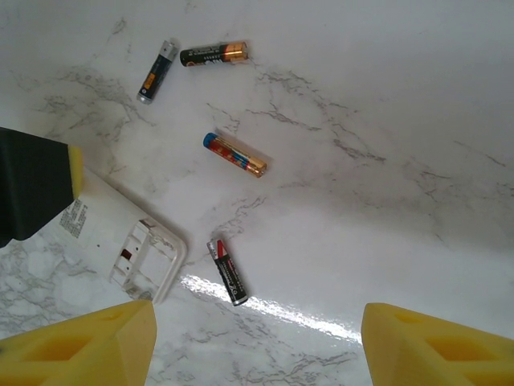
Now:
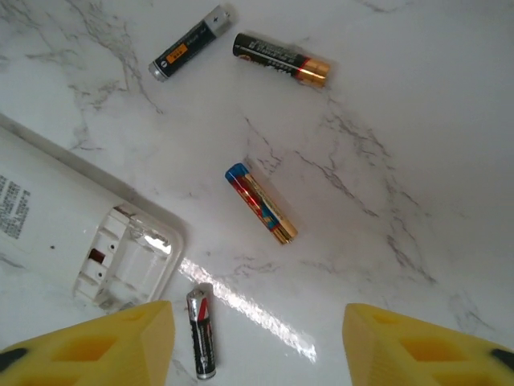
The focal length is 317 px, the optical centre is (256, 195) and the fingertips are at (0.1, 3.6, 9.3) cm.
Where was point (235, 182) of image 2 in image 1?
[210, 146]
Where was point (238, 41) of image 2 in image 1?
[182, 56]
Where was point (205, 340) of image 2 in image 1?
[229, 273]
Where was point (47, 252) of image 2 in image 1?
[95, 248]
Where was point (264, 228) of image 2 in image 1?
[240, 170]
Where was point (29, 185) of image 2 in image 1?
[87, 201]
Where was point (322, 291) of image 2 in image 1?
[303, 203]
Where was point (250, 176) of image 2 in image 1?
[220, 138]
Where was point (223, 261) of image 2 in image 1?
[225, 210]
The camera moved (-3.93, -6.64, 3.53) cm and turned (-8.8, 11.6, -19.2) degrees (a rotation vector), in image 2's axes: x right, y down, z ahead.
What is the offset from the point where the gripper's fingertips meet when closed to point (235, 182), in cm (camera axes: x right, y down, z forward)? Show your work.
Same point in image 1: (210, 146)
Lens distortion: small
With the camera's turn undone = (210, 146) rotated by (8.8, -11.6, 19.2) degrees = (169, 67)
Disparity in y = 67 - 182 = -115 px
Pixels from centre = 67 - 195 = -128 px
Depth = (focal length * move down - pixels from centre * move ahead) / disparity = (317 * (-6.64) - (-128) * 3.53) / (-115) = (-2104.88 - (-451.84)) / (-115) = -1653.04 / (-115) = 14.4 cm
Right of the camera = (x - centre x) * depth / focal length = (235 - 256) * 14.4 / 317 = -1.0 cm
Down from the camera = (y - centre y) * depth / focal length = (182 - 195) * 14.4 / 317 = -0.6 cm
From the fingertips = (right, down, depth) - fingertips = (-1.0, -0.6, 14.4) - (0.1, 3.6, 9.3) = (-1.1, -4.2, 5.1) cm
Between the fingers? no
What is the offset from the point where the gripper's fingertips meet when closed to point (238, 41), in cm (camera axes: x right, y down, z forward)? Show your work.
Same point in image 1: (182, 56)
Lens distortion: small
With the camera's turn undone = (182, 56) rotated by (8.8, -11.6, 19.2) degrees = (169, -48)
Disparity in y = -48 - 41 = -89 px
Pixels from centre = -48 - 195 = -243 px
Depth = (focal length * move down - pixels from centre * move ahead) / disparity = (317 * (-6.64) - (-243) * 3.53) / (-89) = (-2104.88 - (-857.79)) / (-89) = -1247.09 / (-89) = 14.0 cm
Right of the camera = (x - centre x) * depth / focal length = (238 - 256) * 14.0 / 317 = -0.8 cm
Down from the camera = (y - centre y) * depth / focal length = (41 - 195) * 14.0 / 317 = -6.8 cm
From the fingertips = (right, down, depth) - fingertips = (-0.8, -6.8, 14.0) - (0.1, 3.6, 9.3) = (-0.9, -10.4, 4.7) cm
Between the fingers? no
